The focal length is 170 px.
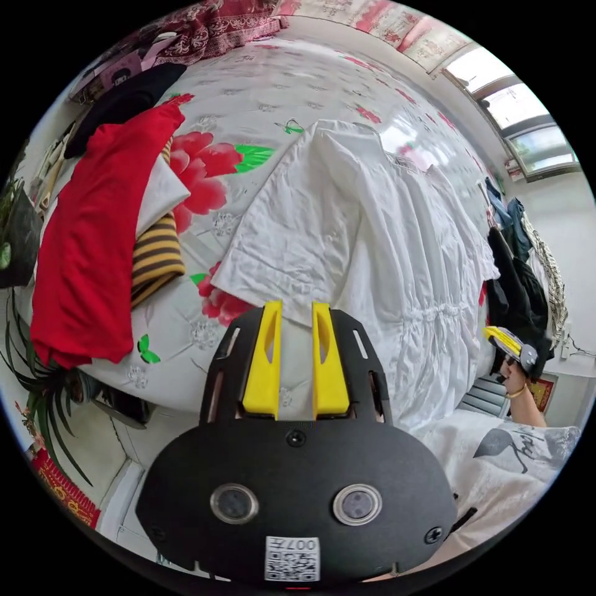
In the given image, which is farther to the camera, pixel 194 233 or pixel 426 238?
pixel 426 238

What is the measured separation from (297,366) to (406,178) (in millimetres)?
435

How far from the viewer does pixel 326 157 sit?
0.232 m

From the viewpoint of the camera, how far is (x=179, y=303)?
180mm

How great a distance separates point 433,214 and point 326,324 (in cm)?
42.3

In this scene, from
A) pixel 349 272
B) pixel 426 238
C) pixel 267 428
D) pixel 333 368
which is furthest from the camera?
pixel 426 238

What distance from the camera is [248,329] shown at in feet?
0.308

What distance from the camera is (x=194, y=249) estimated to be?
18.7cm

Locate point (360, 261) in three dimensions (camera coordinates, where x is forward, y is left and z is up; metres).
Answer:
(0.233, -0.085, 0.059)

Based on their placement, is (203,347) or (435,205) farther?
(435,205)

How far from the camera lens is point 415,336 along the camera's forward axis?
0.873 ft

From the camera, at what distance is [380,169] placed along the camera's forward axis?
0.266m

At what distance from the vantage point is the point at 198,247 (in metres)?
0.189

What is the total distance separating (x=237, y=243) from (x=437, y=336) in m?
0.396

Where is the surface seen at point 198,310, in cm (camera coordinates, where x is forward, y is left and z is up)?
(18.7, 11.9, -0.8)

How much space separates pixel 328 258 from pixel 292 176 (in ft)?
0.450

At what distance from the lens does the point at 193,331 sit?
0.599ft
